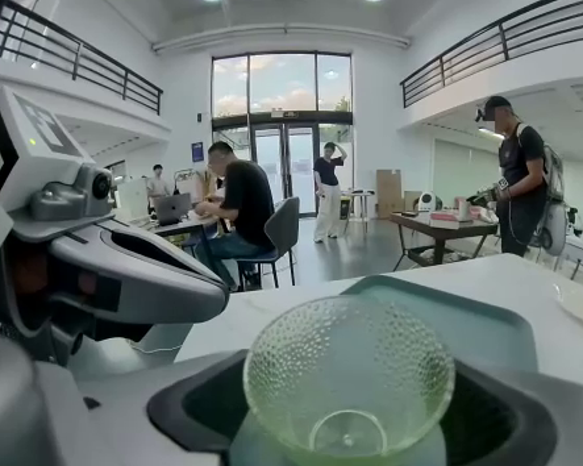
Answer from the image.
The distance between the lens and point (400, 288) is 0.27 metres.
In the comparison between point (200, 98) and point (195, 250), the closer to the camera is point (195, 250).
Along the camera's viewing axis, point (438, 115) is 3.05 metres out.
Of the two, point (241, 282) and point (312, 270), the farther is point (312, 270).
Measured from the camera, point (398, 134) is 4.54 metres away.
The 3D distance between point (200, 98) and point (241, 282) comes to 4.96 metres.
